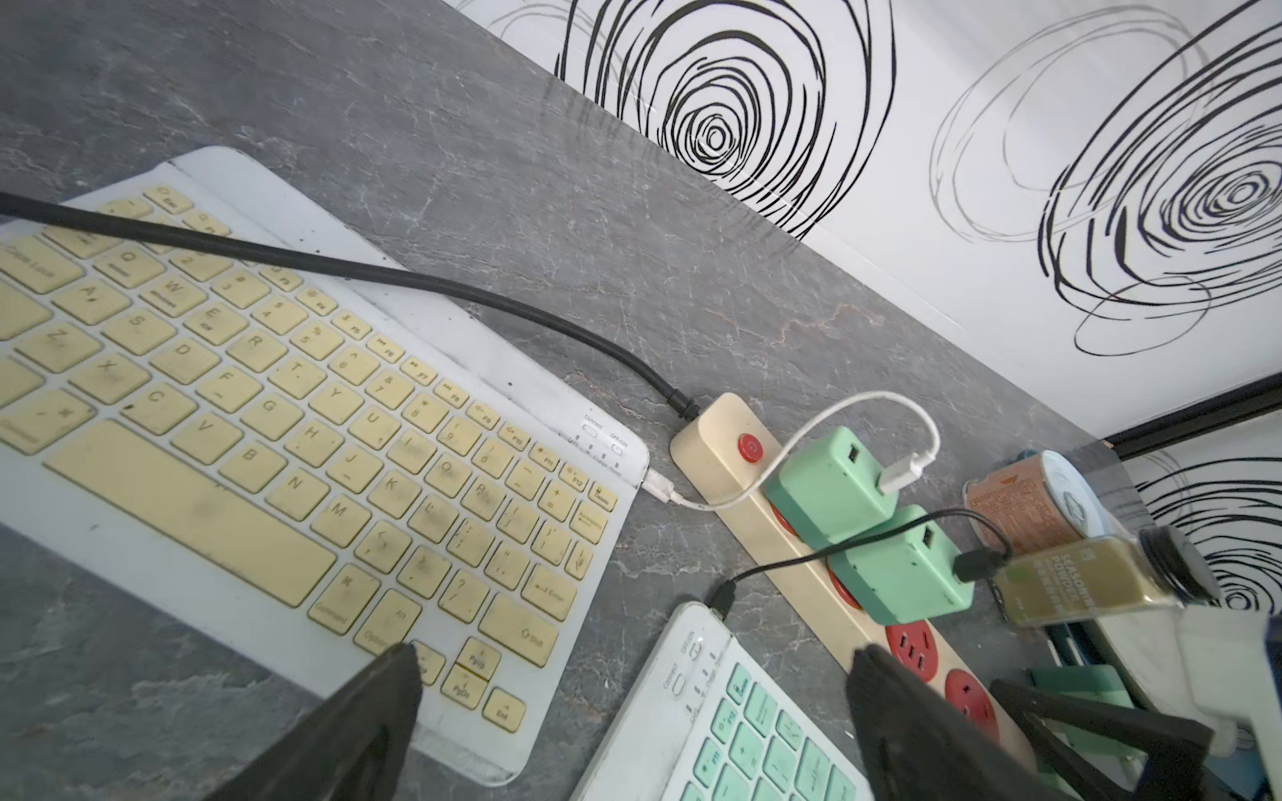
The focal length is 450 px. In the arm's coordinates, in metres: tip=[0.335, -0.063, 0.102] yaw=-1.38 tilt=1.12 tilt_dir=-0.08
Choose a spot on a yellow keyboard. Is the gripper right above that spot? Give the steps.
Yellow keyboard: at (278, 418)
Where the gripper would land: (512, 685)
Gap right in the image ~ -0.101 m
Gap up in the image ~ 0.079 m
Image right, in the arm's axes = (cos(yaw), sin(yaw)) = (cos(-1.38), sin(-1.38)) = (0.190, -0.982)
Image up, in the arm's axes = (-sin(yaw), cos(yaw)) = (0.982, 0.190)
Move = gap right * image right + gap up * image up = -0.101 * (0.190, -0.982) + 0.079 * (0.982, 0.190) = (0.058, 0.114) m
Goal = tip + move = (0.335, -0.063) + (0.058, 0.114) = (0.393, 0.051) m
Distance to move = sqrt(0.058**2 + 0.114**2) = 0.128 m
Lined up (within 0.02 m)? 0.128 >= 0.02, so no
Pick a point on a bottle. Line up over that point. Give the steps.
Bottle: at (1084, 579)
Where the gripper would land: (512, 685)
Gap right in the image ~ 0.357 m
Gap up in the image ~ 0.061 m
Image right, in the arm's axes = (cos(yaw), sin(yaw)) = (cos(-1.38), sin(-1.38)) = (0.190, -0.982)
Image up, in the arm's axes = (-sin(yaw), cos(yaw)) = (0.982, 0.190)
Move = gap right * image right + gap up * image up = 0.357 * (0.190, -0.982) + 0.061 * (0.982, 0.190) = (0.128, -0.339) m
Goal = tip + move = (0.335, -0.063) + (0.128, -0.339) = (0.463, -0.402) m
Distance to move = sqrt(0.128**2 + (-0.339)**2) = 0.362 m
Already lined up (within 0.02 m)? 0.362 >= 0.02, so no
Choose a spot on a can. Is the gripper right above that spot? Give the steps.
Can: at (1021, 498)
Where the gripper would land: (512, 685)
Gap right in the image ~ 0.367 m
Gap up in the image ~ 0.122 m
Image right, in the arm's axes = (cos(yaw), sin(yaw)) = (cos(-1.38), sin(-1.38)) = (0.190, -0.982)
Image up, in the arm's axes = (-sin(yaw), cos(yaw)) = (0.982, 0.190)
Move = gap right * image right + gap up * image up = 0.367 * (0.190, -0.982) + 0.122 * (0.982, 0.190) = (0.190, -0.337) m
Goal = tip + move = (0.335, -0.063) + (0.190, -0.337) = (0.525, -0.400) m
Distance to move = sqrt(0.190**2 + (-0.337)**2) = 0.387 m
Lined up (within 0.02 m)? 0.387 >= 0.02, so no
